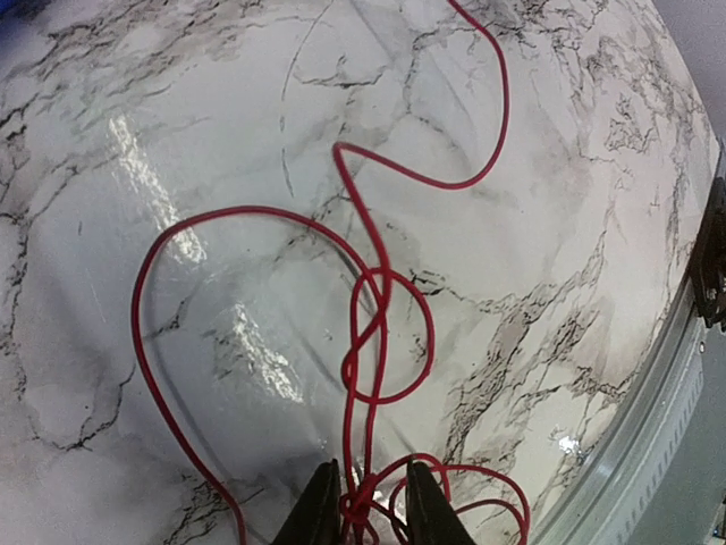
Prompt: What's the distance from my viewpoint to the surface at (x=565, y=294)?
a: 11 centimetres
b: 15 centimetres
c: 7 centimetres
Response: b

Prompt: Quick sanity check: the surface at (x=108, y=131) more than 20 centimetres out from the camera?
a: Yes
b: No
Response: b

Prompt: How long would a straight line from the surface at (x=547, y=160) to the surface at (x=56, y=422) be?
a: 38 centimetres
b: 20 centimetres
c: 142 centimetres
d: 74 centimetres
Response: b

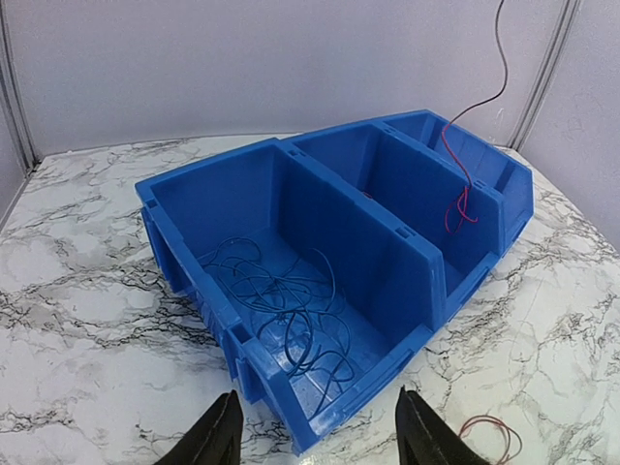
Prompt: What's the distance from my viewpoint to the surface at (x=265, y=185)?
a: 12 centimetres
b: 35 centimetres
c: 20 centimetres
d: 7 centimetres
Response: b

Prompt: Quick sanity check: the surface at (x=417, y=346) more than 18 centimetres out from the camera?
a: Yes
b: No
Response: a

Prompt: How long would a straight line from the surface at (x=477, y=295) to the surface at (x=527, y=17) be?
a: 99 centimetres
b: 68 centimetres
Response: b

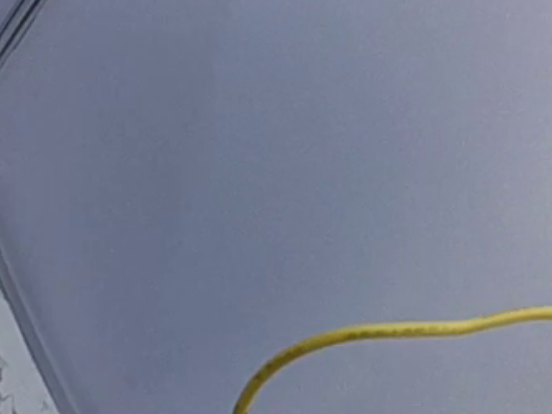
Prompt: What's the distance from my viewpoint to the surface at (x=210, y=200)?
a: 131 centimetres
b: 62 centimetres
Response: b

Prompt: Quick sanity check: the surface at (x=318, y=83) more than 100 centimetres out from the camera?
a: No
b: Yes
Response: a

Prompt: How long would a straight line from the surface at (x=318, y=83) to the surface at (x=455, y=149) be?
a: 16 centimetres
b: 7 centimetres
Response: a

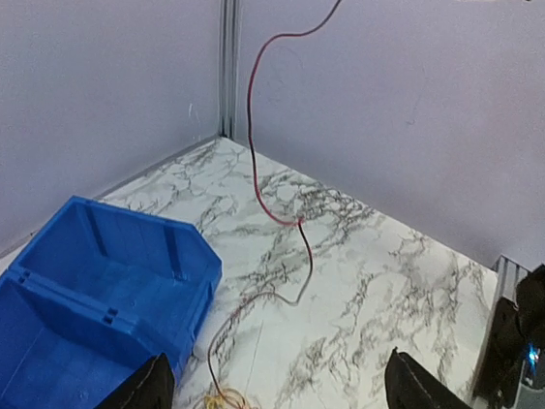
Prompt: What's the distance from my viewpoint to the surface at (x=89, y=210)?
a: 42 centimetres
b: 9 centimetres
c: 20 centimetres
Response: a

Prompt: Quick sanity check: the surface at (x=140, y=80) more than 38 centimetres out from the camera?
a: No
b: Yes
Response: b

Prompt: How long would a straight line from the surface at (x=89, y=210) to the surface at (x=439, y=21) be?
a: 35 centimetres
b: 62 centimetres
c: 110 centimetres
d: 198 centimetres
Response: b

